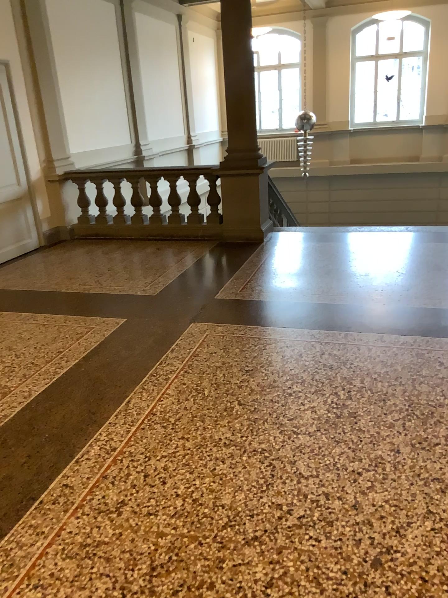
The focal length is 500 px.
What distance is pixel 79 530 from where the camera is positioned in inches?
75.6

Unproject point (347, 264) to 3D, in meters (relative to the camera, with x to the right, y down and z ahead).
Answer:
(1.25, -0.29, 4.97)

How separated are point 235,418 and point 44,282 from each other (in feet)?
9.87

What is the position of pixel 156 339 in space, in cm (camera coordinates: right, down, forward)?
(-48, 33, 354)

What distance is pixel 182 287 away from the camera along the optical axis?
454 centimetres

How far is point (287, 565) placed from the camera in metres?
1.72

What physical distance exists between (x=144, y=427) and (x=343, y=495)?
1043 mm

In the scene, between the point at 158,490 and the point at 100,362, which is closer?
the point at 158,490

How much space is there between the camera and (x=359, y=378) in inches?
112

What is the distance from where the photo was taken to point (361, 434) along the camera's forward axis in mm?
2367

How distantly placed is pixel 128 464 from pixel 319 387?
3.74 ft

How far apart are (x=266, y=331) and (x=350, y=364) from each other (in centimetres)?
72

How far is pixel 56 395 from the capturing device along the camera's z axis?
2.90 meters

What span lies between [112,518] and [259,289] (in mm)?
2701

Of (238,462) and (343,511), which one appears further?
(238,462)

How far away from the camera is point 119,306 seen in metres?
4.20

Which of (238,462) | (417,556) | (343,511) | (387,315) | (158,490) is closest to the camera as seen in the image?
(417,556)

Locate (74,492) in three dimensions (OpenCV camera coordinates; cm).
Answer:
(-63, 86, 212)

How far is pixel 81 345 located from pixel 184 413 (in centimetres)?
122

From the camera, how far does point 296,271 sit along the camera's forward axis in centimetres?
484

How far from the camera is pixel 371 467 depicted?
215cm

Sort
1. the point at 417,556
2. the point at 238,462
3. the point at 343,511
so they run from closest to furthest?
1. the point at 417,556
2. the point at 343,511
3. the point at 238,462

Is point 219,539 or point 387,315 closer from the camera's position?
point 219,539
